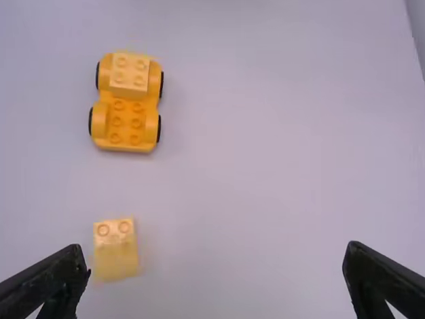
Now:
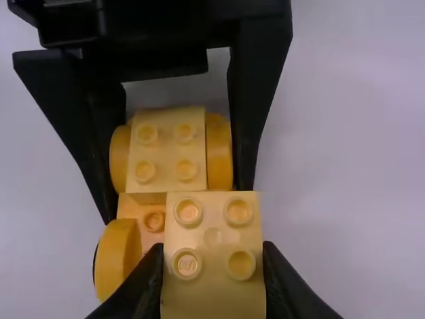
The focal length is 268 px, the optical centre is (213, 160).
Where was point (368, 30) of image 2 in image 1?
[265, 49]
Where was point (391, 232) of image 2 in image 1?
[239, 145]
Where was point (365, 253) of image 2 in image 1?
[225, 151]
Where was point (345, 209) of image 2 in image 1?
[222, 131]
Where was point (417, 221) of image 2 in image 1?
[252, 144]
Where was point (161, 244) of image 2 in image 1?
on the gripper
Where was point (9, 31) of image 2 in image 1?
out of view
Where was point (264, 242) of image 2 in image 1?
on the gripper
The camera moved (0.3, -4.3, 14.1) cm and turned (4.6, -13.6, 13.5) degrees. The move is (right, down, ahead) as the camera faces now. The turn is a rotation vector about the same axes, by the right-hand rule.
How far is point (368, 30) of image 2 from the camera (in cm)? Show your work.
Match in image 1: (265, 49)
Lens distortion: small
With the camera's turn undone = (265, 49) rotated by (-4.6, 13.6, -13.5) degrees = (305, 50)
Shift in x = 305 - 368 = -63 px
Pixels from centre = 305 - 213 = 92 px
Depth = (focal length * move right - pixels from centre * move ahead) / shift = (268 * 0.3 - 92 * 14.1) / (-63) = (80.4 - 1297.2) / (-63) = -1216.8 / (-63) = 19.3 cm
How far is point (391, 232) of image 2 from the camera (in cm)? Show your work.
Match in image 1: (239, 145)
Lens distortion: small
With the camera's turn undone = (239, 145) rotated by (-4.6, 13.6, -13.5) degrees = (303, 153)
Shift in x = 303 - 391 = -88 px
Pixels from centre = 303 - 213 = 90 px
Depth = (focal length * move right - pixels from centre * move ahead) / shift = (268 * 0.3 - 90 * 14.1) / (-88) = (80.4 - 1269) / (-88) = -1188.6 / (-88) = 13.5 cm
